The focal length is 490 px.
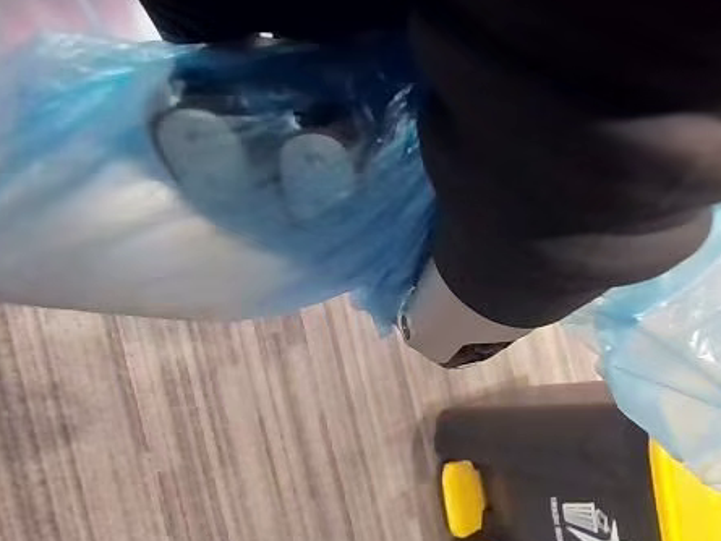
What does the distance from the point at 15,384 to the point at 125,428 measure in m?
0.12

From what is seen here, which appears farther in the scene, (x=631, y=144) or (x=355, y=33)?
(x=355, y=33)

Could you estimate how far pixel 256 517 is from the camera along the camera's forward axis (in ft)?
2.22

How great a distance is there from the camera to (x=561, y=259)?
0.269 feet

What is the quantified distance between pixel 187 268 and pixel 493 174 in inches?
3.39

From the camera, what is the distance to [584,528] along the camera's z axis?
63.2 cm

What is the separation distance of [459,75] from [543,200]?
2.3 centimetres

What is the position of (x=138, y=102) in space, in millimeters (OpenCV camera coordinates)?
(-43, -33, 104)

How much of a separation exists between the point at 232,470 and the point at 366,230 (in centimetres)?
63.5

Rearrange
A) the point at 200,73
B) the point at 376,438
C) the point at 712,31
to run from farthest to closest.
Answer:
the point at 376,438 → the point at 200,73 → the point at 712,31

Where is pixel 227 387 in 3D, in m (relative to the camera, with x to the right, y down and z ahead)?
(-0.171, 0.154, 0.677)

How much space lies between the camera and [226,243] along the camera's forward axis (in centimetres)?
12.3

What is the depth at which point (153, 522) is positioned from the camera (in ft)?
1.99

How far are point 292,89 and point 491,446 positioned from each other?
792mm

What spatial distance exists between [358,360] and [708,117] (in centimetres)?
76.0

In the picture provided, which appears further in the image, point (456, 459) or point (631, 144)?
point (456, 459)

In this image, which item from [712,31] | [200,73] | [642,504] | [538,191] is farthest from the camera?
[642,504]

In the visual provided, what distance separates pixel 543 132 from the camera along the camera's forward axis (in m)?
0.07

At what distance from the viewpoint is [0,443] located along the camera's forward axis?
54.0 cm

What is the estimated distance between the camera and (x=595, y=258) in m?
0.08

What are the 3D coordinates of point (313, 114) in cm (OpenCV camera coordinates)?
(-0.9, -3.0, 9.7)

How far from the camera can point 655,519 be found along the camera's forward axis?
1.733 ft

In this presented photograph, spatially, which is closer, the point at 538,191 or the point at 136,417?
the point at 538,191
